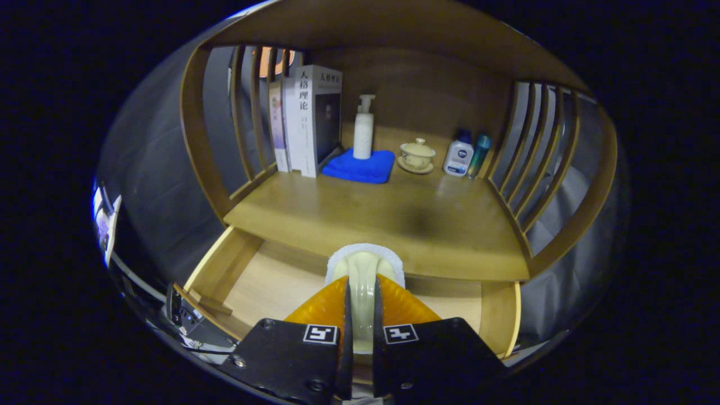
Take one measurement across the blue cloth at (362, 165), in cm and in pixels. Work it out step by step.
Real size ~ 13.7 cm
Endpoints: (328, 163), (391, 168)
Apparent size = sqrt((391 - 328)**2 + (168 - 163)**2) = 63 px
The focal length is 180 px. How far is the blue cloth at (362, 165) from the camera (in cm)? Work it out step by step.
Depth = focal length * real size / apparent size = 180 * 13.7 / 63 = 39.1 cm
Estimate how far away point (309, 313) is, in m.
0.08
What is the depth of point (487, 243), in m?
0.23
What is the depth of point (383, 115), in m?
0.39
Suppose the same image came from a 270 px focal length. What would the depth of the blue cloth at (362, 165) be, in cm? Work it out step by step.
Depth = focal length * real size / apparent size = 270 * 13.7 / 63 = 58.7 cm
